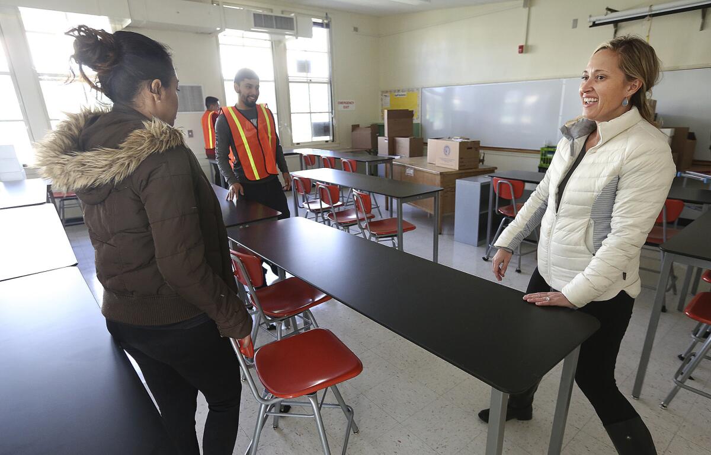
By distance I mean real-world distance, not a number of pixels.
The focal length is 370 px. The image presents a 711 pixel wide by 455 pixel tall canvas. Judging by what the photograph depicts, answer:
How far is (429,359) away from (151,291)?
1649 millimetres

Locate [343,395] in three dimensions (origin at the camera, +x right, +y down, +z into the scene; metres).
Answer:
(-0.06, 0.86, 1.91)

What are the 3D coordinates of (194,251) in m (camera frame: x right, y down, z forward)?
(-0.40, 0.06, 0.94)

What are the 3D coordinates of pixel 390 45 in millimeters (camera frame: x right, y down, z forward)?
(711, -3733, 7664)

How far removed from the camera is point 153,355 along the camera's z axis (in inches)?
41.4

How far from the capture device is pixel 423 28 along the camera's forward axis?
6.92 metres

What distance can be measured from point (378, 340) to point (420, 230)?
2435mm

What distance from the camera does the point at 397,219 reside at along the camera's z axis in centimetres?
315

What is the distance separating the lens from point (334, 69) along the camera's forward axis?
24.4 feet

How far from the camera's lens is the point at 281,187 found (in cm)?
296

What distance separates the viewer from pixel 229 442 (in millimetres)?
1179

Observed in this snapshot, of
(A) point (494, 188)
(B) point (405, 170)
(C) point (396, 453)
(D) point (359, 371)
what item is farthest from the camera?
(B) point (405, 170)

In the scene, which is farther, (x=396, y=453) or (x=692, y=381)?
(x=692, y=381)

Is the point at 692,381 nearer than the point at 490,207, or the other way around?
the point at 692,381

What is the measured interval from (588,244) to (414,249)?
9.22 feet

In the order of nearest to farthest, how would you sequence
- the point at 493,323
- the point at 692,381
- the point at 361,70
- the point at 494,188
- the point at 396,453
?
the point at 493,323, the point at 396,453, the point at 692,381, the point at 494,188, the point at 361,70

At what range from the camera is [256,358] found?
142cm

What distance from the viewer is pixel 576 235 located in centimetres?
120

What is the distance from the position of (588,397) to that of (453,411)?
669 mm

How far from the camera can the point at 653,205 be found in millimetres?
1044

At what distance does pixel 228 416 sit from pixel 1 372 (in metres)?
0.59

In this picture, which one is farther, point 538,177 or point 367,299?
point 538,177

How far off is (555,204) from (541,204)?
0.20 metres
